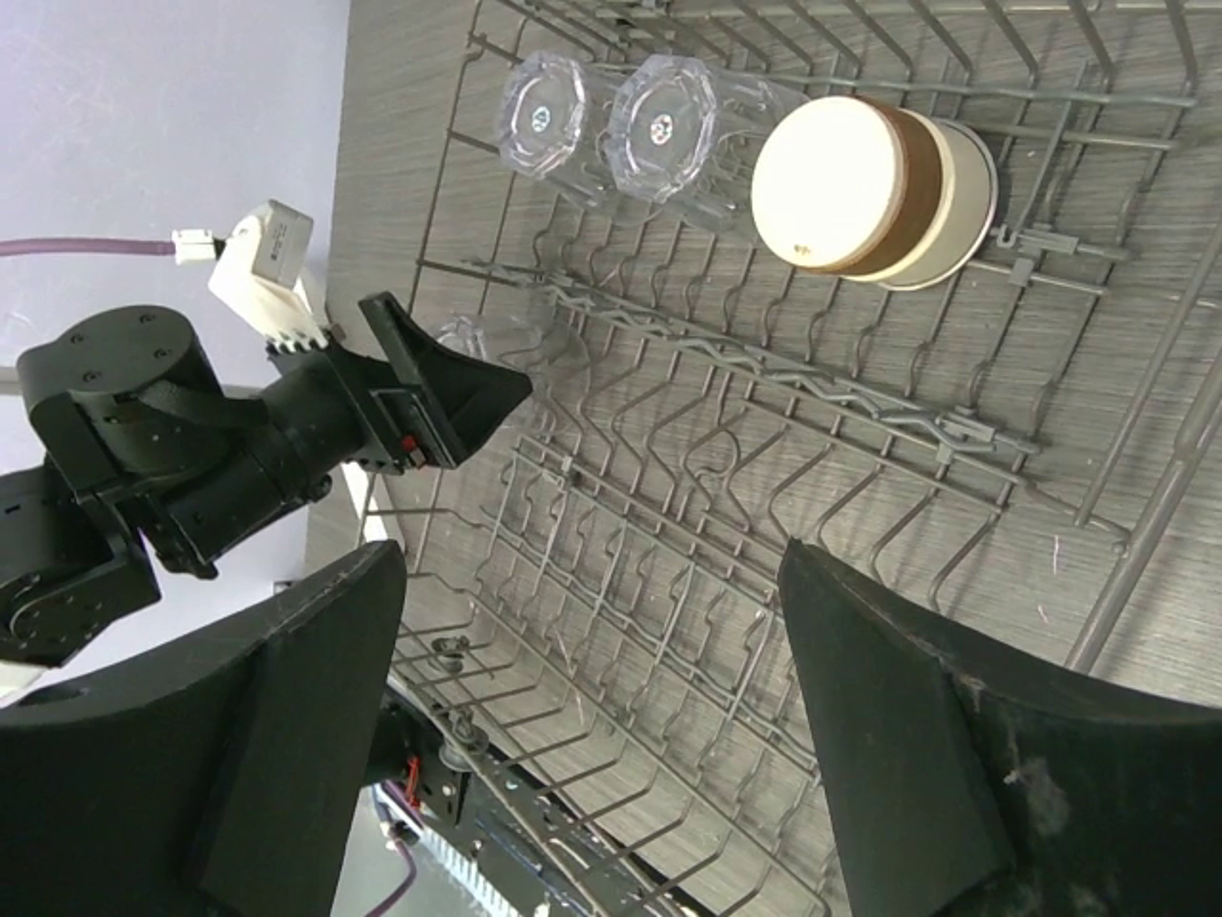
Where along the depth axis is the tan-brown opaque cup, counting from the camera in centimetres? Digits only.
28.0
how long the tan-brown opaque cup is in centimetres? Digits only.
10.7
